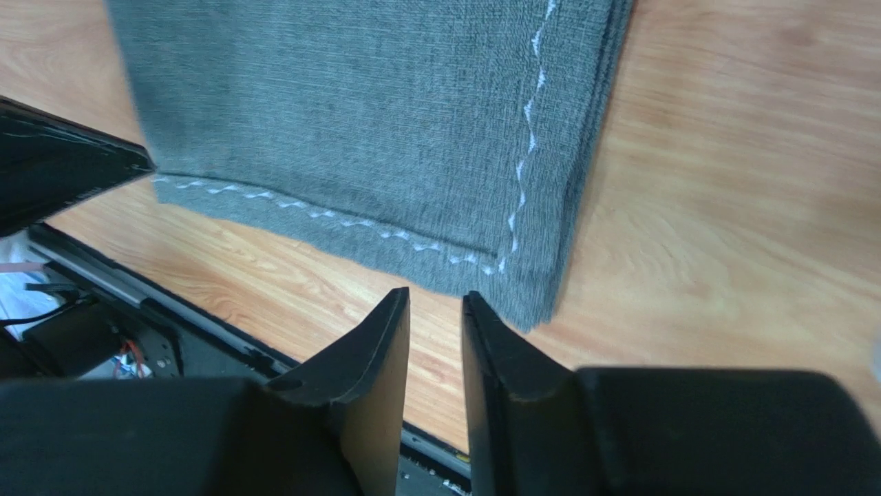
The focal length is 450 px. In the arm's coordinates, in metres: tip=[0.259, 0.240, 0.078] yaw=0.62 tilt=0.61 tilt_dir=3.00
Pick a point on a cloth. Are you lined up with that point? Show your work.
Cloth: at (374, 126)
Going straight down, the gripper lands at: (500, 224)
Error right in the picture ≈ -0.065 m
Error up in the picture ≈ 0.039 m
Picture right, in the arm's axes = (cos(yaw), sin(yaw)) = (cos(0.62), sin(0.62)) = (0.814, 0.581)
Picture up, in the arm's axes = (-sin(yaw), cos(yaw)) = (-0.581, 0.814)
Move = error right · picture right + error up · picture up = -0.065 · (0.814, 0.581) + 0.039 · (-0.581, 0.814) = (-0.076, -0.006) m
Target = tip + move = (0.259, 0.240) + (-0.076, -0.006) = (0.183, 0.234) m
Distance to move = √((-0.076)² + (-0.006)²) = 0.076 m
Lined up (within 0.02 m)? 0.076 ≥ 0.02, so no
